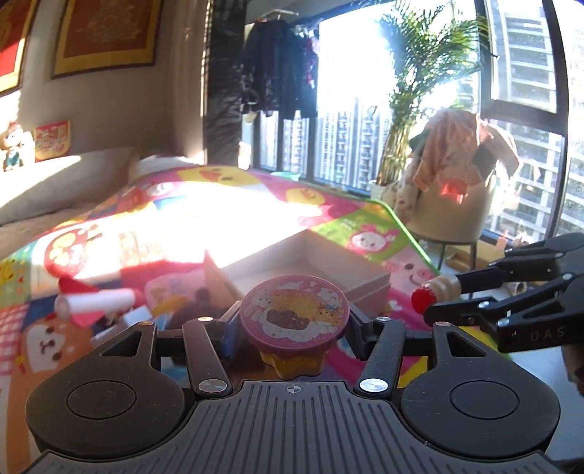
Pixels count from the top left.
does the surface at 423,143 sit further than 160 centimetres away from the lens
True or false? False.
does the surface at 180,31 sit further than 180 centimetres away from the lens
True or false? False.
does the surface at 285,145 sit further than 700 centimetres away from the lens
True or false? False.
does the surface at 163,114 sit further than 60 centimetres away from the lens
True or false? True.
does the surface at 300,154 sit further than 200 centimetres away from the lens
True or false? True.
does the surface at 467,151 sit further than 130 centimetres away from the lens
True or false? False.
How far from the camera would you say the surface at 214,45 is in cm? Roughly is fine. Approx. 119 centimetres.
